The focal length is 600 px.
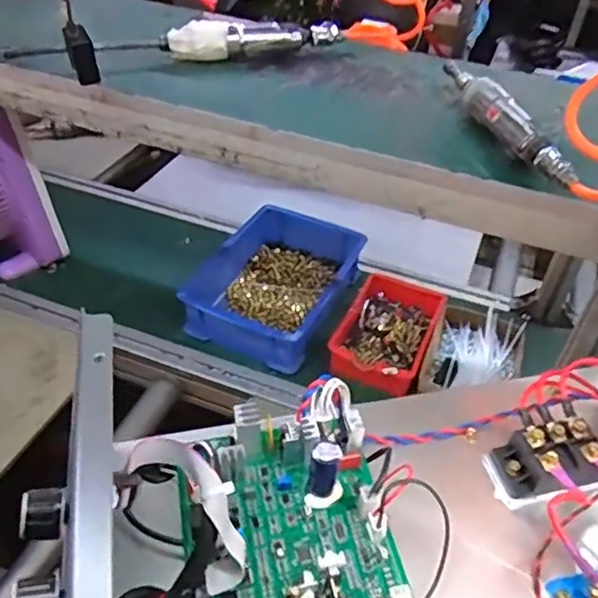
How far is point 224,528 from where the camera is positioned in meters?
0.321

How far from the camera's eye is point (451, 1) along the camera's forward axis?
1.056 meters

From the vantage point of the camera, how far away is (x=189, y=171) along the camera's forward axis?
131.0cm

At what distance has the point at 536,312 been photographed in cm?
101.5

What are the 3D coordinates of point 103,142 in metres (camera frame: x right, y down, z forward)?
(-0.454, -0.363, 1.412)

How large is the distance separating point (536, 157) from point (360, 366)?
15.78 inches

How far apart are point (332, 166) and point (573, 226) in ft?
0.799

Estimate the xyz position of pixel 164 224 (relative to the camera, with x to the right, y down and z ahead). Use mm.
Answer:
(-263, -146, 1185)

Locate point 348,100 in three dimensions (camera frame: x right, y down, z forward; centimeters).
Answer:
(5.9, -23.5, 71.3)

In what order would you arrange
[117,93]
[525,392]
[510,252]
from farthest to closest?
[510,252] → [117,93] → [525,392]

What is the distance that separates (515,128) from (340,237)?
50.5 centimetres

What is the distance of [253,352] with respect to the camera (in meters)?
0.925

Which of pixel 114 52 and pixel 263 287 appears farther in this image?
pixel 263 287

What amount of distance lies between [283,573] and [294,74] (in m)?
0.597

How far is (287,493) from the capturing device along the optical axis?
38.3 cm

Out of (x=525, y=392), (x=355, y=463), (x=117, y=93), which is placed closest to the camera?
(x=355, y=463)

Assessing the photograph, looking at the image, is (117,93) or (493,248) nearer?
(117,93)

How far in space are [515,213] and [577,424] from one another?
24.3 cm

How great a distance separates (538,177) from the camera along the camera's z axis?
603mm

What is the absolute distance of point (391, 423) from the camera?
450mm

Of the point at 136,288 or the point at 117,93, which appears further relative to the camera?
the point at 136,288

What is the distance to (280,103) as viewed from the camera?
71.8 centimetres

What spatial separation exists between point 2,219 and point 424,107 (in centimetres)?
72.2
